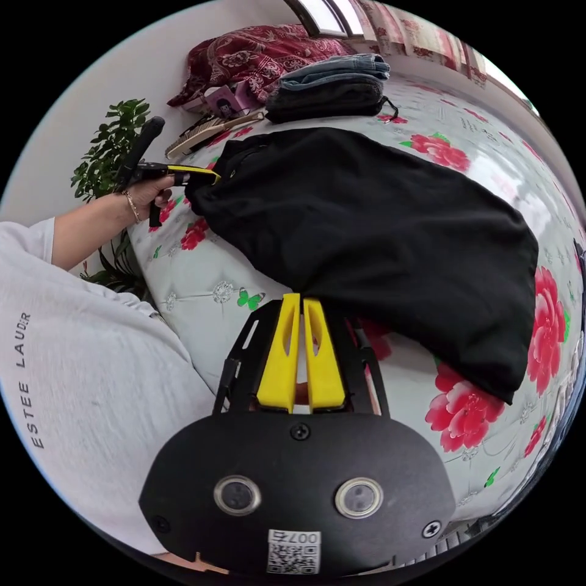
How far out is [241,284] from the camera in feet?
0.689

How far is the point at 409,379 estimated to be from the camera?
0.130 metres

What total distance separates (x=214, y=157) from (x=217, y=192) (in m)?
0.338

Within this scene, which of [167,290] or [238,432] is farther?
[167,290]

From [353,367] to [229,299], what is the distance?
179 millimetres

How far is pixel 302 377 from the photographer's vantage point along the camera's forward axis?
0.158 metres

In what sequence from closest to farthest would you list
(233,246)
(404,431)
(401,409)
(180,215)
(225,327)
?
(404,431) → (401,409) → (225,327) → (233,246) → (180,215)

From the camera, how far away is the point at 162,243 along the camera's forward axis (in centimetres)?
31.9

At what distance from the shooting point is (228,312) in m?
0.202

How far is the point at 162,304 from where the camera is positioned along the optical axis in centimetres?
25.0

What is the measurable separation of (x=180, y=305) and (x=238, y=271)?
0.371ft

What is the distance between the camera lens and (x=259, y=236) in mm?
189

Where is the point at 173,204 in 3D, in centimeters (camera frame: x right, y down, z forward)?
(-35.3, -27.5, 38.2)

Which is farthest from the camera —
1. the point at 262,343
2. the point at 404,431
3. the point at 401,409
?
the point at 401,409

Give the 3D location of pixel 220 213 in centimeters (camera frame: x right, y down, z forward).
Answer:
(-10.7, -12.3, 21.7)

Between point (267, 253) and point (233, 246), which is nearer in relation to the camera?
point (267, 253)

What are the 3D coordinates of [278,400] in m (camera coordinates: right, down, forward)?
(-0.006, 0.039, 0.059)

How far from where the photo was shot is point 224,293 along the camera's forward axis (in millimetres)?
213

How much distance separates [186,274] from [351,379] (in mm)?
284

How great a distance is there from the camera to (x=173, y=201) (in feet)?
1.292

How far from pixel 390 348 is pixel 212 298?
22.1 cm

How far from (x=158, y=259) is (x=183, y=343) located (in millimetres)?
228

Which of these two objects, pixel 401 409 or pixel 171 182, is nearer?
pixel 401 409
